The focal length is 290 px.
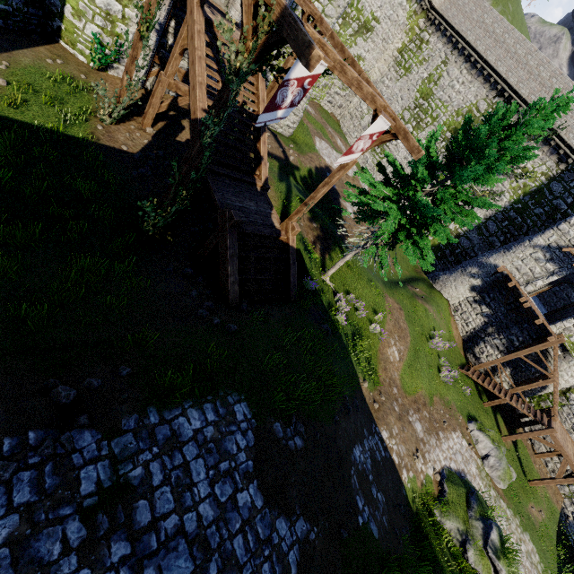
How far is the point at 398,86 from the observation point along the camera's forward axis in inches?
1242

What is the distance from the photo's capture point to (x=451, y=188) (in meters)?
13.0

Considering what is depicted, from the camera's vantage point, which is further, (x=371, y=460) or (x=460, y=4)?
(x=460, y=4)

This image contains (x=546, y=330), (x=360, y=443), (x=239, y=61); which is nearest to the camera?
(x=239, y=61)

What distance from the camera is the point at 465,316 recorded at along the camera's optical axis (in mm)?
25312

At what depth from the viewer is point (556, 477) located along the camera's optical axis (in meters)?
18.9

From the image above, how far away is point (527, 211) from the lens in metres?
24.6

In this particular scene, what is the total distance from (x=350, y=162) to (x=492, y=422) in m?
22.0

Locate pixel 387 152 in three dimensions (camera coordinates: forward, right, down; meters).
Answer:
(12.77, 4.45, -5.96)

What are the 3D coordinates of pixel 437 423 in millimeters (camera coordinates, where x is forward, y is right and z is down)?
(16594, 8686, 7908)

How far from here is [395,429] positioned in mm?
13195

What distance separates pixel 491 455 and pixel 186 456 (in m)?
20.7

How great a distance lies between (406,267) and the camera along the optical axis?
27.2m

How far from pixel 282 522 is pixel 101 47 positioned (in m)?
18.3

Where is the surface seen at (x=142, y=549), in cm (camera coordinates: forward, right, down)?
(387, -195, 353)

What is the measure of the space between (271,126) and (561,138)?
905 inches

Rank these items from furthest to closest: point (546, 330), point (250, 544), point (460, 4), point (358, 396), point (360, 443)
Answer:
1. point (460, 4)
2. point (546, 330)
3. point (358, 396)
4. point (360, 443)
5. point (250, 544)

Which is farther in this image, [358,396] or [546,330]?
[546,330]

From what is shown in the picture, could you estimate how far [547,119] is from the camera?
967 centimetres

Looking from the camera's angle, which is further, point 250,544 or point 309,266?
point 309,266

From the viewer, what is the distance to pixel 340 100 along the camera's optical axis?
33.9 metres

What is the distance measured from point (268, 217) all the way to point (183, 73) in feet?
32.3

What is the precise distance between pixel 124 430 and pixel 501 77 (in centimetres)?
3610
